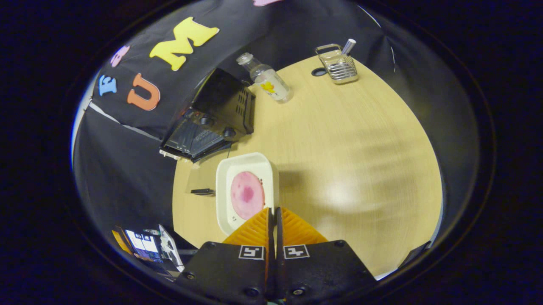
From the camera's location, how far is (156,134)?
0.684 metres

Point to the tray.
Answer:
[245,190]

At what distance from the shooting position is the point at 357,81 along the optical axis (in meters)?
0.213

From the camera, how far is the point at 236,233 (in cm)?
8.9

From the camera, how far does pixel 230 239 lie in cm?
8.0
